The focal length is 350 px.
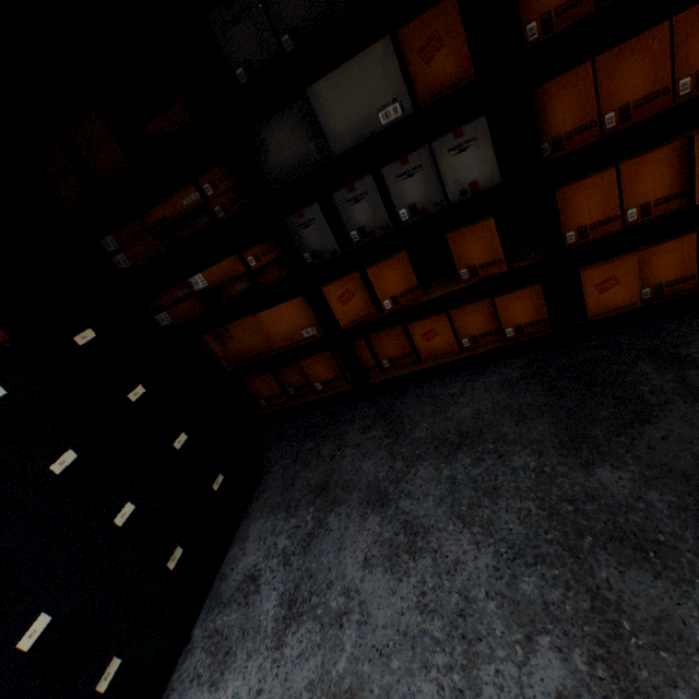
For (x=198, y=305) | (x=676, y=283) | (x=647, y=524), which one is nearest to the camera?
(x=647, y=524)

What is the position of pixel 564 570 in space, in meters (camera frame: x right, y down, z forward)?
(0.68, 0.70, 1.10)

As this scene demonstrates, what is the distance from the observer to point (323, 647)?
1.22m

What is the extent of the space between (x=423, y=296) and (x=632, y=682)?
5.29 ft

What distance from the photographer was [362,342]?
7.32 feet

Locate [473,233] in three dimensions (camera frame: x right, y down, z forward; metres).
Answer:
(0.62, -0.58, 1.74)

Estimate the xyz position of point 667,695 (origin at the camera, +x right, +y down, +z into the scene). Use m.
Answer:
(0.74, 0.81, 0.82)

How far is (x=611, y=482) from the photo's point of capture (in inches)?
49.3

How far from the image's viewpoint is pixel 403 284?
1.97 m

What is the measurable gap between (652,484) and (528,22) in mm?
1722

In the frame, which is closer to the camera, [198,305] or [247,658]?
[247,658]

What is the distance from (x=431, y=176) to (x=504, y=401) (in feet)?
3.81

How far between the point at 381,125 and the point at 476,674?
200 cm

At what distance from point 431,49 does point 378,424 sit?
1793mm

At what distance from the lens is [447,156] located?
157 cm

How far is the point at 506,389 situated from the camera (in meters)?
1.86

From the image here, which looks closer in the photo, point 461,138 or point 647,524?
point 647,524

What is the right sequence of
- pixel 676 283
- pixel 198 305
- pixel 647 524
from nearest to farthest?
pixel 647 524, pixel 676 283, pixel 198 305

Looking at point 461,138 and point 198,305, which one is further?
point 198,305

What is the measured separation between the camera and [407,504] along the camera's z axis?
155 centimetres

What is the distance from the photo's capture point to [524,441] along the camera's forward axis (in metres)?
1.55

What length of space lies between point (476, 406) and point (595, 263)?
0.91 m

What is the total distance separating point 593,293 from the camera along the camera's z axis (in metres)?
1.77
